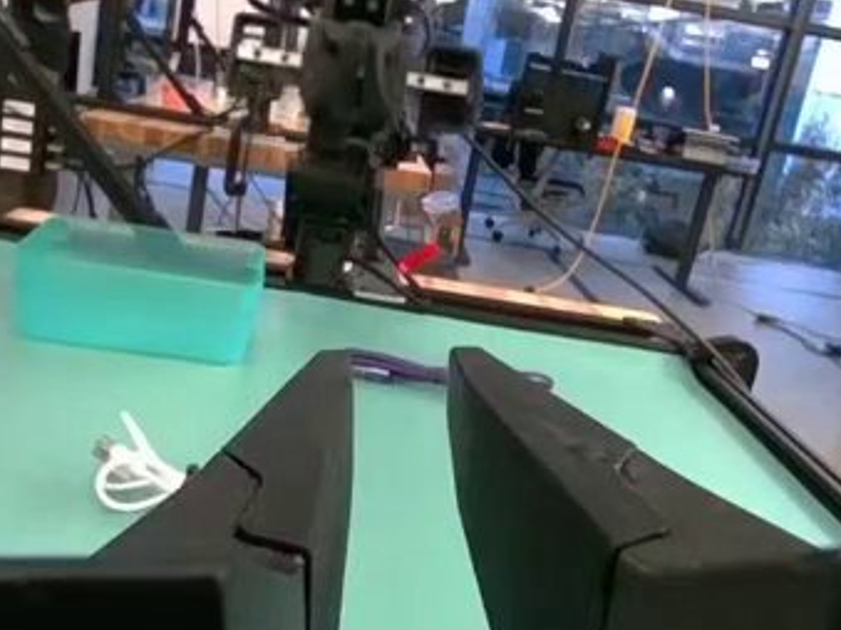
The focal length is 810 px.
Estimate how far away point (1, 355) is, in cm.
55.5
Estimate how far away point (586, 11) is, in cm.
431.8
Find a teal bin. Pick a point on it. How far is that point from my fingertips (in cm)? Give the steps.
Where the fingertips would meet: at (418, 389), depth ≈ 10.9 cm
Teal bin: at (137, 288), depth ≈ 58.8 cm
Ahead = object depth - fingertip depth = 58.8 - 10.9 = 47.9 cm
Right of the fingertips ≈ -15.7 cm
Down from the fingertips ≈ 0.8 cm
Straight-line distance = √(ahead² + right² + down²) = √(47.9² + (-15.7)² + 0.8²) = 50.4 cm
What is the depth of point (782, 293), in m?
4.36
